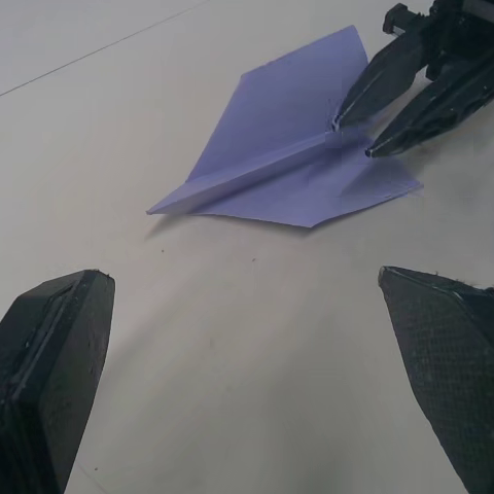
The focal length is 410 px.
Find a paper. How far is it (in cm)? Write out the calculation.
Position in the image: (275, 164)
Edge pixels: (237, 86), (294, 224)
Span in pixels = √((294 − 237)² + (224 − 86)²) = 149 px
Real span ≈ 7.6 cm
Distance from the camera = focal length × real span / span in pixels = 410 × 7.6 / 149 = 20.9 cm
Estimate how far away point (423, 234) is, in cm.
19.4
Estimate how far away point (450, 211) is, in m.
0.20
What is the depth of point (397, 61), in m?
0.20
